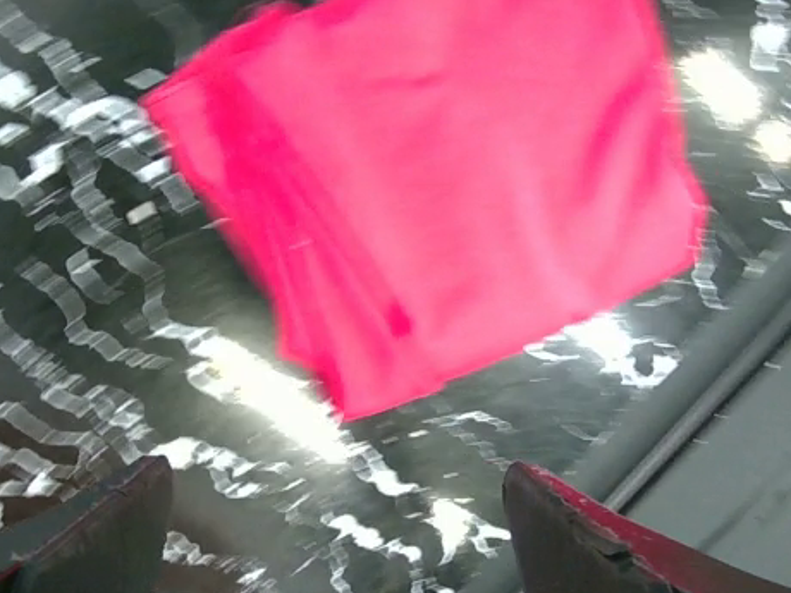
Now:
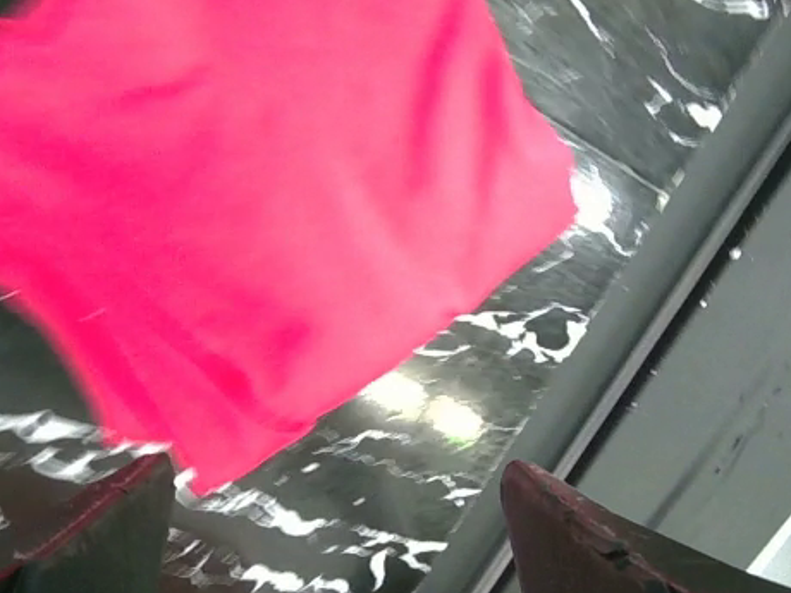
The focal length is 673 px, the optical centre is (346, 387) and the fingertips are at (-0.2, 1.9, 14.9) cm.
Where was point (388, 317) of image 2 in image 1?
[534, 301]
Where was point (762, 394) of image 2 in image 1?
out of view
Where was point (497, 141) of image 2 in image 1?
[648, 184]
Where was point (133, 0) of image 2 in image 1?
[407, 11]
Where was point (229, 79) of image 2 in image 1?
[459, 87]
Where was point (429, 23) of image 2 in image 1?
[618, 81]
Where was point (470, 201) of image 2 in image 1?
[615, 226]
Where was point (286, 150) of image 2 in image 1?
[487, 150]
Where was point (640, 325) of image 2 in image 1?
[717, 372]
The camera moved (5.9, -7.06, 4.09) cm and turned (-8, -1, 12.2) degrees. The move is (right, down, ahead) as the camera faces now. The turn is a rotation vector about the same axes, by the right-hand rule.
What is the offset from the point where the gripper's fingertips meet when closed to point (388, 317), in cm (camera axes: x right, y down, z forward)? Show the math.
Same point in image 1: (534, 301)
Lens distortion: small
Without the rotation = (534, 301) rotated by (8, 1, -12.2) degrees = (519, 162)
Shift in y = 162 - 317 = -155 px
Pixels from centre = 162 - 387 = -225 px
Depth = (focal length · move down - pixels from centre · move ahead) / shift = (673 · (-7.06) - (-225) · 4.09) / (-155) = (-4751.38 - (-920.25)) / (-155) = -3831.13 / (-155) = 24.7 cm
Right of the camera = (x - centre x) · depth / focal length = (388 - 346) · 24.7 / 673 = 1.5 cm
Down from the camera = (y - centre y) · depth / focal length = (317 - 387) · 24.7 / 673 = -2.6 cm
Offset = (right, down, depth) - fingertips = (1.5, -2.6, 24.7) - (-0.2, 1.9, 14.9) = (1.7, -4.5, 9.8) cm
Between the fingers? no
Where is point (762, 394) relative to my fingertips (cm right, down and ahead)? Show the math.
Same point in image 1: out of view, so can't triangulate
Depth by eye ≈ 32.1 cm
Right of the camera ≈ 20.1 cm
Down from the camera ≈ 0.3 cm
Offset = (right, down, depth) - fingertips = (20.1, 0.3, 32.1) - (-0.2, 1.9, 14.9) = (20.3, -1.6, 17.2) cm
Between the fingers? no
